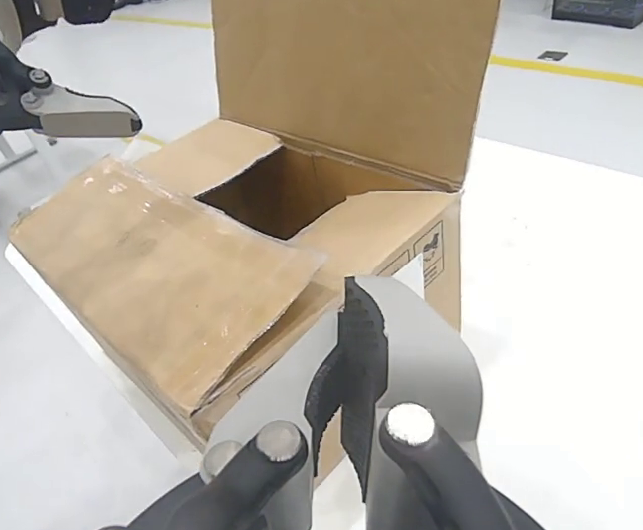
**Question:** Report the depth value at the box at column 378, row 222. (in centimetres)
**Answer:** 34.3 centimetres.

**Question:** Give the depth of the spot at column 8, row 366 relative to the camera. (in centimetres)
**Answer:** 144.9 centimetres.

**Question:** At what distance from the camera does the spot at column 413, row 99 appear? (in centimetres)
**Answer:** 35.6 centimetres.

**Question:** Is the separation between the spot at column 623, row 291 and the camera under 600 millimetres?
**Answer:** Yes.

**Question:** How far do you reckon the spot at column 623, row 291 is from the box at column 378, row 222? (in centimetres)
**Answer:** 27.8 centimetres.

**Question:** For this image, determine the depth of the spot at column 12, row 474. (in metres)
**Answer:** 1.148 metres.

